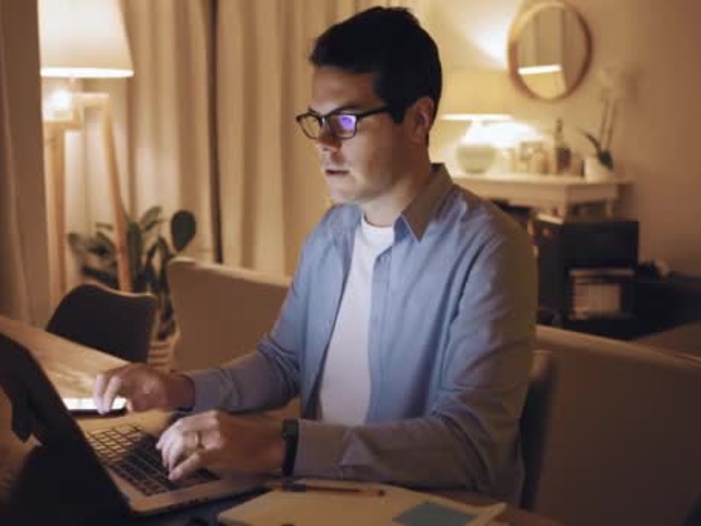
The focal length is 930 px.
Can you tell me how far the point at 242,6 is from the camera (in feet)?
14.7

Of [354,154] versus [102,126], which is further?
[102,126]

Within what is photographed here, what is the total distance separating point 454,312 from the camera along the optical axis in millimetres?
1331

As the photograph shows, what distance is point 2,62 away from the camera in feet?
9.93

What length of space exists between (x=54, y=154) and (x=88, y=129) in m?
0.52

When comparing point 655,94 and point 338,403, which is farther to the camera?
point 655,94

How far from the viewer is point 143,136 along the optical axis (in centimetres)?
427

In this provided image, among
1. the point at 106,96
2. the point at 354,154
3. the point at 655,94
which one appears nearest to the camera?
the point at 354,154

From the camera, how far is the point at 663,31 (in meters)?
4.69

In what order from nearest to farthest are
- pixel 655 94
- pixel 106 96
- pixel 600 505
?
pixel 600 505
pixel 106 96
pixel 655 94

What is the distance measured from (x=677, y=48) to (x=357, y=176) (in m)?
3.76

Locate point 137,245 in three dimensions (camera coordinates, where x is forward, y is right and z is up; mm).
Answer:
(3960, -902, 75)

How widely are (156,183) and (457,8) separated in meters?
2.32

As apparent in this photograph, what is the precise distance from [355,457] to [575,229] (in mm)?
3295

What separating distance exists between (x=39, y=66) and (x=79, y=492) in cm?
249

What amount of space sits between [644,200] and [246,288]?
2.98m

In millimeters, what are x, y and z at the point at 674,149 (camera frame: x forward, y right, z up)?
(4703, 1633, 570)

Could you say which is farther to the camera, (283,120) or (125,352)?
(283,120)

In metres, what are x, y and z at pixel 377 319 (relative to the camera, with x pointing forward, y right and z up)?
(1.43, 0.04, -0.09)

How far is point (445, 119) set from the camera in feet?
18.2

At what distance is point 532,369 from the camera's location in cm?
131

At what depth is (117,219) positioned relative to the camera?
3723 millimetres

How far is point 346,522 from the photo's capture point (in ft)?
3.05
